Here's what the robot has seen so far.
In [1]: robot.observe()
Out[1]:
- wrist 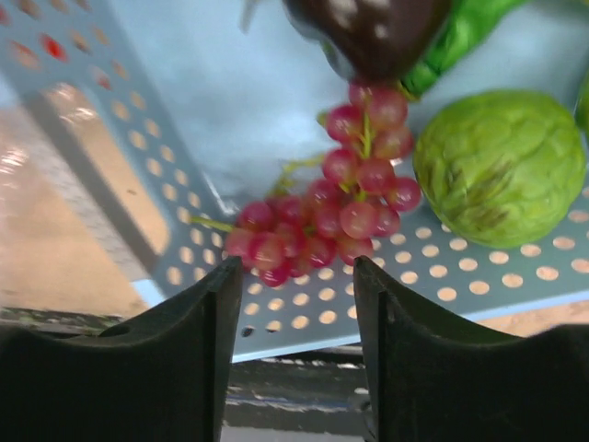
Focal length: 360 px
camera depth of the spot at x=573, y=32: 16.2 cm
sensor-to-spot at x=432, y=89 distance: 18.0 cm
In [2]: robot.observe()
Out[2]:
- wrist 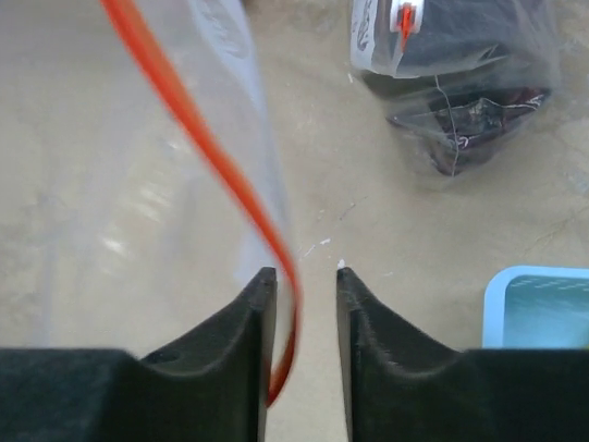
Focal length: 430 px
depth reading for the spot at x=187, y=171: 38.8 cm
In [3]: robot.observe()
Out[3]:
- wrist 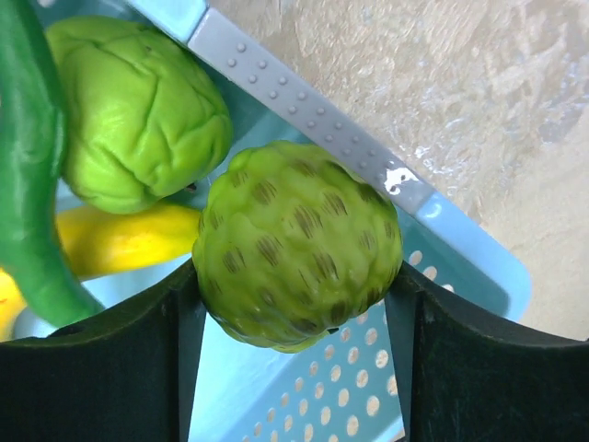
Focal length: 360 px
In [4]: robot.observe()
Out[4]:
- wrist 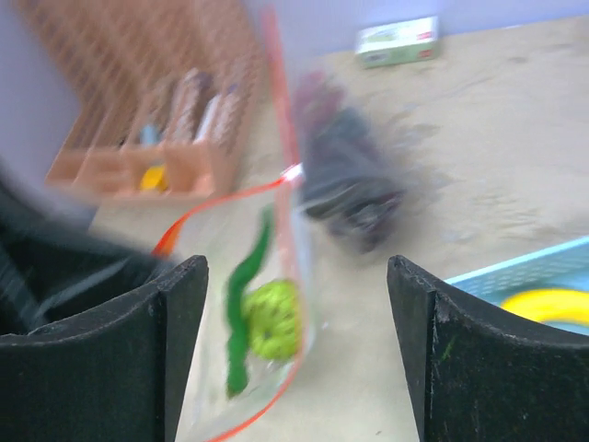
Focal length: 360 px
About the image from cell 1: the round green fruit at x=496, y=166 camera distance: 13.5 cm
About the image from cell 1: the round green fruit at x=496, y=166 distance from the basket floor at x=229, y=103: 13.2 cm
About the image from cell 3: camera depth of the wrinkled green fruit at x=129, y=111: 10.9 cm
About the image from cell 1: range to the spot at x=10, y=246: 25.8 cm
